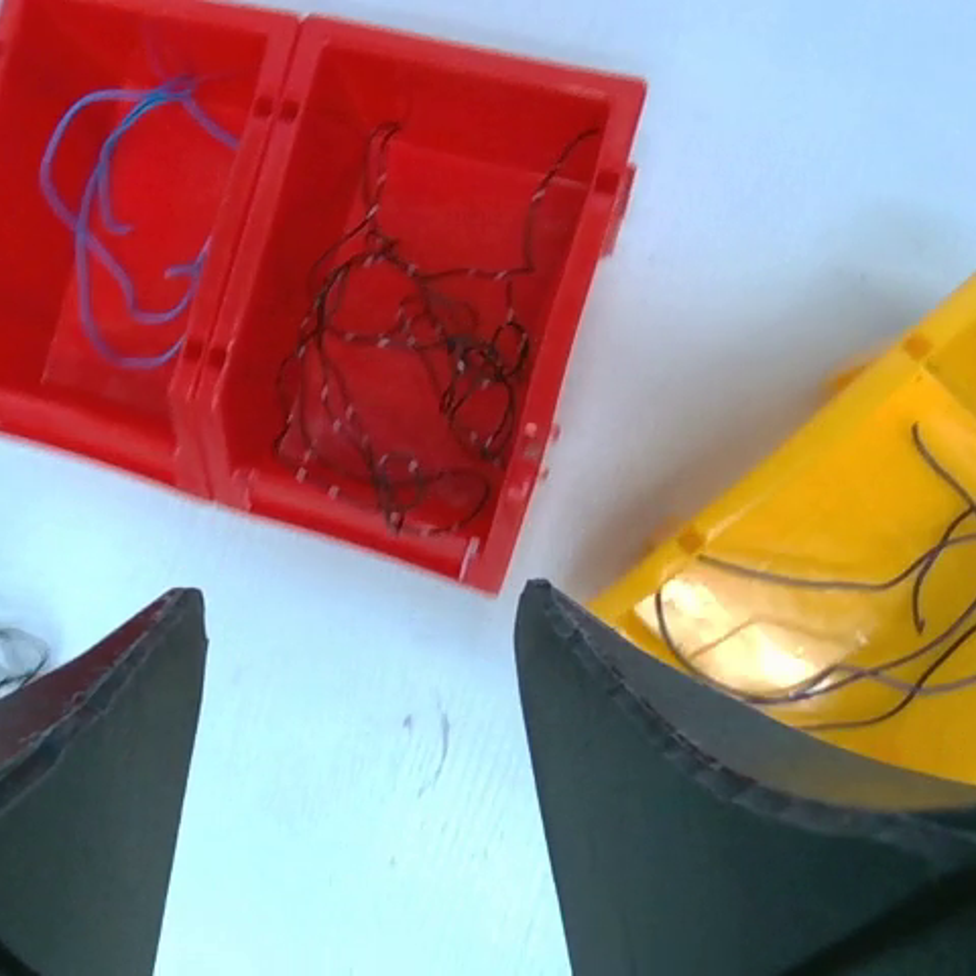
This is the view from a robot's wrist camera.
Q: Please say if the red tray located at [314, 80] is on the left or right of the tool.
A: Left.
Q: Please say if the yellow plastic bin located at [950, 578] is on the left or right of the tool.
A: Right.
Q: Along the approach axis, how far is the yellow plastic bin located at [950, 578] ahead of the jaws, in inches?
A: Approx. 3.8 inches.
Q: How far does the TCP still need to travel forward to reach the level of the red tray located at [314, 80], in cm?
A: Approx. 21.8 centimetres.
